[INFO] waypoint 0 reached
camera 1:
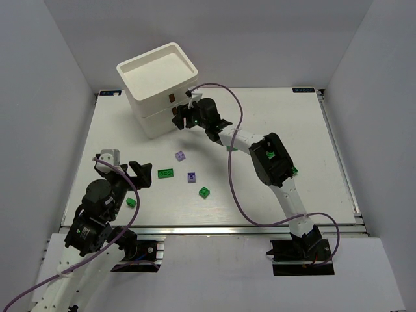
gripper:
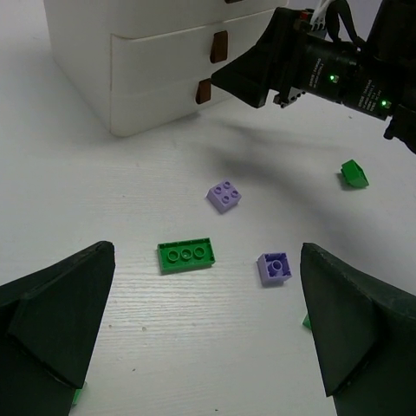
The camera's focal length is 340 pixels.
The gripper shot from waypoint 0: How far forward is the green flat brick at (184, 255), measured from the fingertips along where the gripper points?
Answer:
13.2 cm
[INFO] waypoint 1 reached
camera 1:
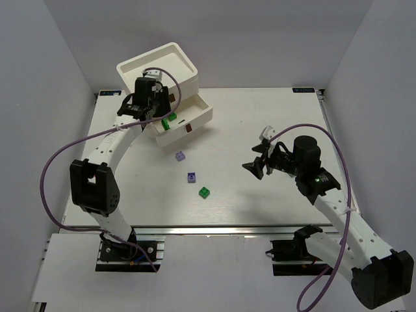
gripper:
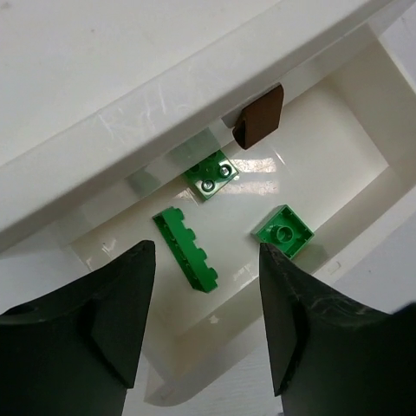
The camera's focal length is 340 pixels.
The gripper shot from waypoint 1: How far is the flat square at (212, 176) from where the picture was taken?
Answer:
24.6 cm
